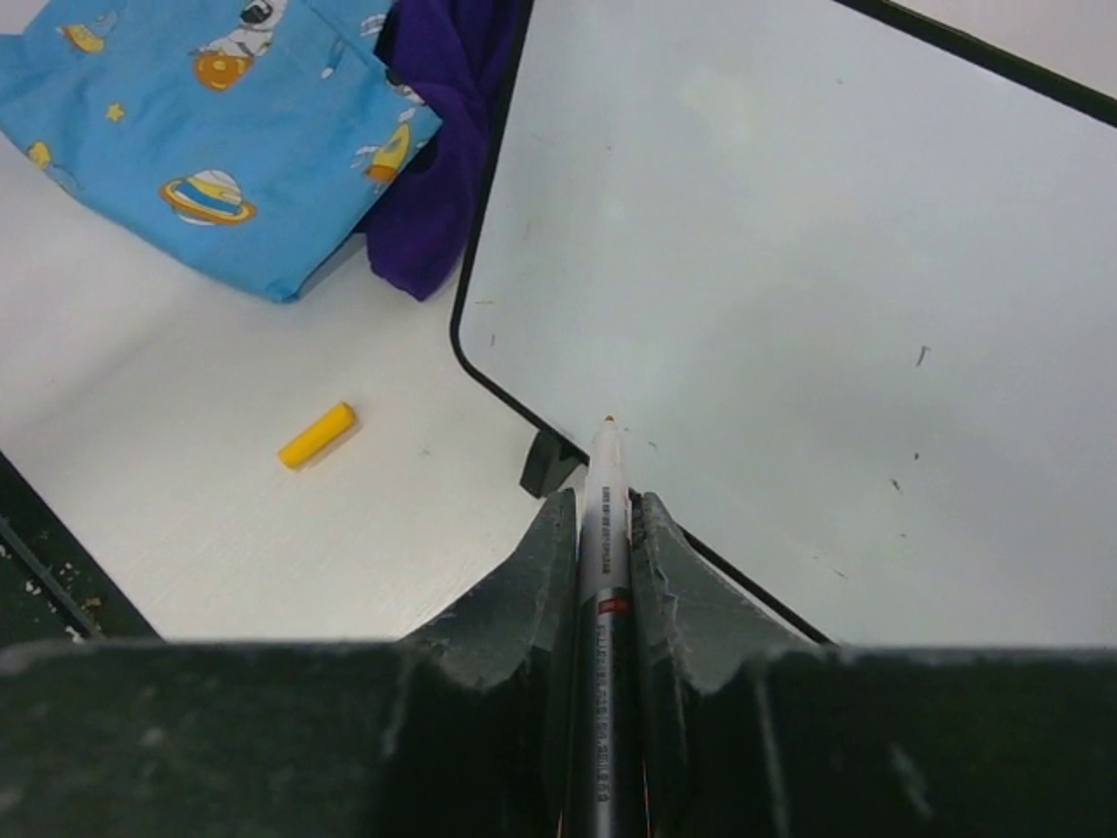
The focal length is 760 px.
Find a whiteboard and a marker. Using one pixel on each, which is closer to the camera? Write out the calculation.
Whiteboard: at (959, 341), depth ≈ 23.3 cm
Marker: at (604, 777), depth ≈ 8.5 cm
Compare the depths: 8.5 < 23.3
Closer to the camera: marker
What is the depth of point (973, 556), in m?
0.26
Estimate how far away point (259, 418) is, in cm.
38.7
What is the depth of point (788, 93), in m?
0.24
